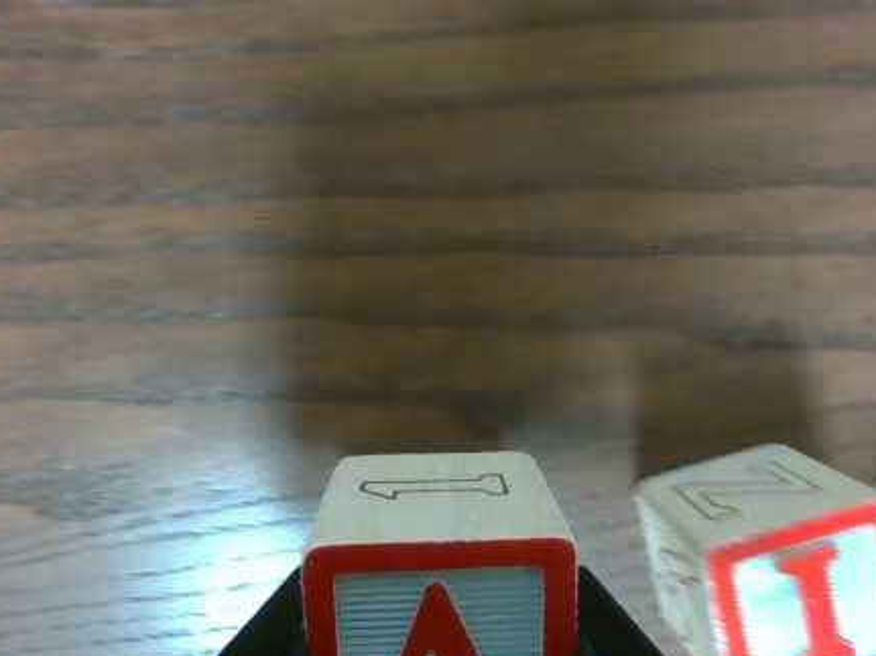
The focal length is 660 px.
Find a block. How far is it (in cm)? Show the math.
Pixel: (440, 561)
Endpoints: (303, 592), (576, 592)
Apparent size = 576 − 303 = 273 px
Real size ≈ 2.9 cm
Depth = focal length × real size / apparent size = 660 × 2.9 / 273 = 7.0 cm
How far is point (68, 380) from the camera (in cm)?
11.7
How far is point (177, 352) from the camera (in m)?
0.117
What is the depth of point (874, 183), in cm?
11.8
